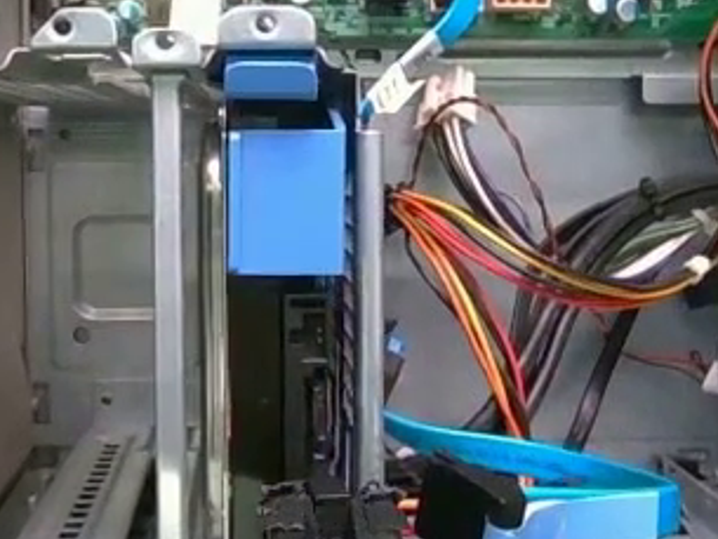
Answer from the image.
### How far back from the lens is the disk at pixel (288, 196), in cm?
It's 16.6 centimetres away.

### What depth does the camera see the point at (495, 382) at, in cm?
Estimated at 26.5 centimetres.

### In this picture, how far from the camera is the point at (486, 453), in cm?
About 22.0 centimetres.

